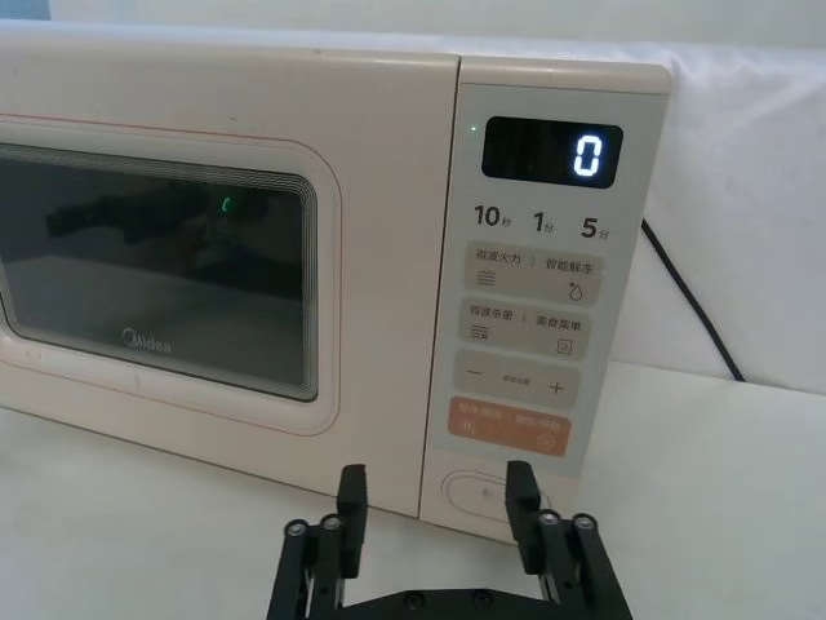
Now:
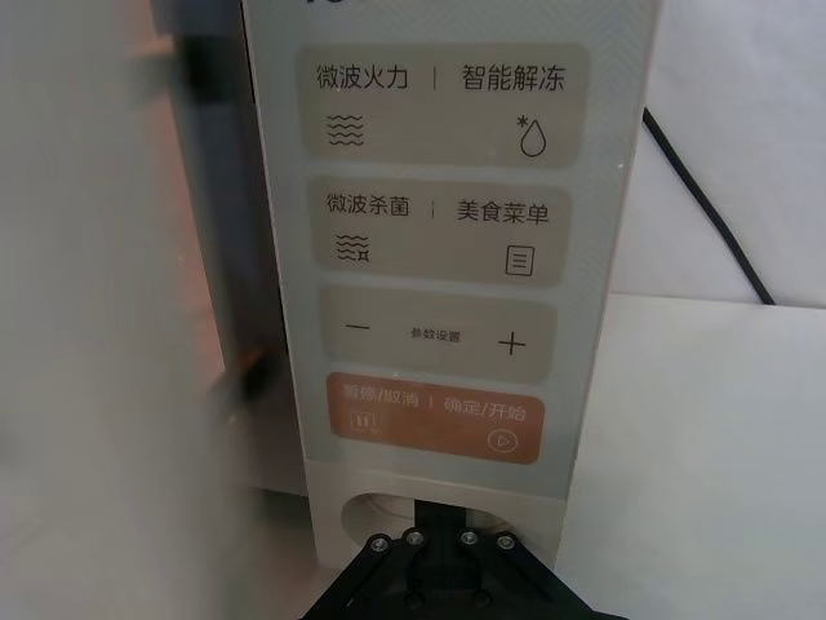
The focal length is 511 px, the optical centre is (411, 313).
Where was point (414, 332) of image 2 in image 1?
[505, 378]
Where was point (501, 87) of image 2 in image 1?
[563, 269]
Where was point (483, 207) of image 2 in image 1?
[549, 320]
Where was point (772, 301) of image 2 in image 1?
[742, 378]
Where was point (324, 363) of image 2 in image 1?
[451, 391]
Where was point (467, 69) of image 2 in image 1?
[548, 260]
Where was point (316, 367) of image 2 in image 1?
[446, 392]
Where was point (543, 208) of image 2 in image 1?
[578, 323]
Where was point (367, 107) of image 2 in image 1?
[498, 269]
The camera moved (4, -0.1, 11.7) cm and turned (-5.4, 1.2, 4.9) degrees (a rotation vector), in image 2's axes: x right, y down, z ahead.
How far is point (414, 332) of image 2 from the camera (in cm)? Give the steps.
In image 1: (505, 378)
Lens distortion: small
With the camera's turn undone = (505, 378) rotated by (5.4, -1.2, -4.9) degrees = (496, 322)
Shift in x = 496 − 414 = 82 px
Pixels from centre = 496 − 411 = 85 px
Depth = (focal length × move right − pixels from centre × move ahead) ÷ shift = (511 × 4 − 85 × 11.7) ÷ 82 = (2044 − 994.5) ÷ 82 = 1049.5 ÷ 82 = 12.8 cm
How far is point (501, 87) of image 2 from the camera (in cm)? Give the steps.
In image 1: (563, 269)
Lens distortion: small
With the camera's turn undone = (563, 269) rotated by (5.4, -1.2, -4.9) degrees = (547, 208)
Shift in y = 208 − 87 = 121 px
Pixels from centre = 208 − 313 = -105 px
Depth = (focal length × move down − pixels from centre × move ahead) ÷ shift = (511 × (-0.1) − (-105) × 11.7) ÷ 121 = (-51.1 − (-1228.5)) ÷ 121 = 1177.4 ÷ 121 = 9.7 cm
